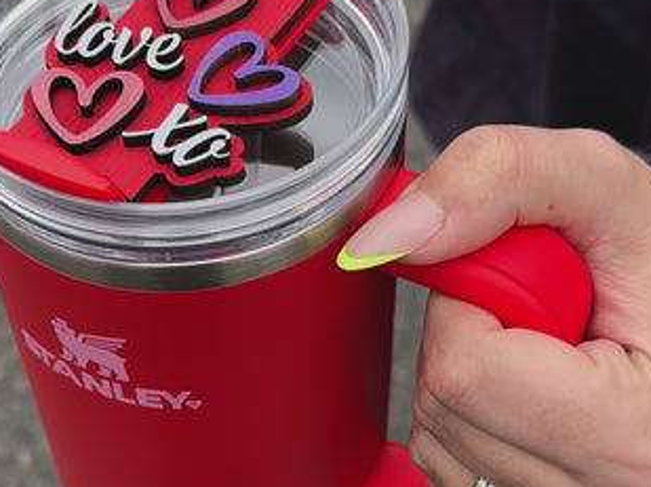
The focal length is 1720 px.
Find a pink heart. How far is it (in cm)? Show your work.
Position in the image: (87, 106)
Edges: (34, 108), (142, 102)
Span in pixels = sqrt((142 - 34)**2 + (108 - 102)**2) = 108 px
True span ~ 2.1 cm
Distance = focal length * true span / span in pixels = 1720 * 2.1 / 108 = 33.4 cm
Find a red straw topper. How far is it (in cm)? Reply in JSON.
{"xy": [178, 62], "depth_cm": 34.7}
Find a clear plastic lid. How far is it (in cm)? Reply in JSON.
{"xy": [277, 161], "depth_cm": 35.8}
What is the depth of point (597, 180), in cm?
37.4
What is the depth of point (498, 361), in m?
0.363
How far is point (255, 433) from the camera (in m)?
0.370
